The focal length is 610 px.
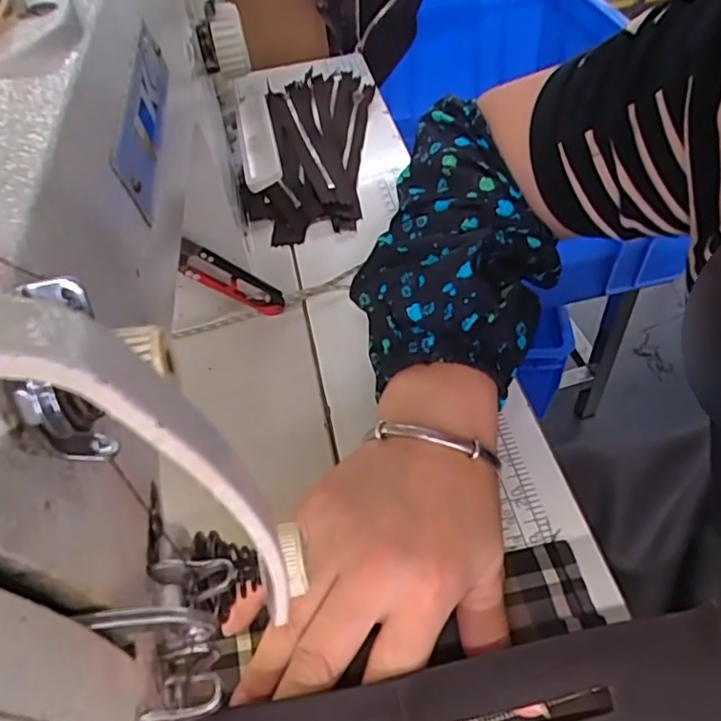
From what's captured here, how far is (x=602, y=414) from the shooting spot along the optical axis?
3.890ft

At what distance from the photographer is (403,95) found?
916mm

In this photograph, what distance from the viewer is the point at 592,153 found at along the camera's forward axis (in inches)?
12.49

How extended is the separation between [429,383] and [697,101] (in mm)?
167

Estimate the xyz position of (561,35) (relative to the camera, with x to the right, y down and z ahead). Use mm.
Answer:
(323, -521, 985)

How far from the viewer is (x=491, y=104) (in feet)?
1.233

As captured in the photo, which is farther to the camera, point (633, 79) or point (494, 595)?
point (633, 79)

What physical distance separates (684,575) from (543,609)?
203 mm

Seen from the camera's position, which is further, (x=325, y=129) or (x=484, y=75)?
(x=484, y=75)

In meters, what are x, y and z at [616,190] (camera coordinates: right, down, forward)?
(0.134, -0.089, 0.322)

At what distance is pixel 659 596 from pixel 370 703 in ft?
0.902

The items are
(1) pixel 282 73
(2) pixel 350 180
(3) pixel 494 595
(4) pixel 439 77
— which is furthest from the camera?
(4) pixel 439 77

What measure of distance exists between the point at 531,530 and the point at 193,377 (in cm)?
21.2

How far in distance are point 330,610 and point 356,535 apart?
31 mm

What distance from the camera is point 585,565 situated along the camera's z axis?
28.6 cm

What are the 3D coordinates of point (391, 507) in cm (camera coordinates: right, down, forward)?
(1.3, 6.0, 25.2)

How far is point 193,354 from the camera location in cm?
38.6

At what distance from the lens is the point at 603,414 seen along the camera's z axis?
118.5 centimetres

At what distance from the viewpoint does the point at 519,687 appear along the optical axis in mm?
233

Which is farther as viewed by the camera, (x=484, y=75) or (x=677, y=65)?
(x=484, y=75)

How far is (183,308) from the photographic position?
39.2cm

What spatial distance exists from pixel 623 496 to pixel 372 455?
299 millimetres

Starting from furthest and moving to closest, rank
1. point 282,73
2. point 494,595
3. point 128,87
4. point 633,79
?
point 282,73
point 633,79
point 494,595
point 128,87
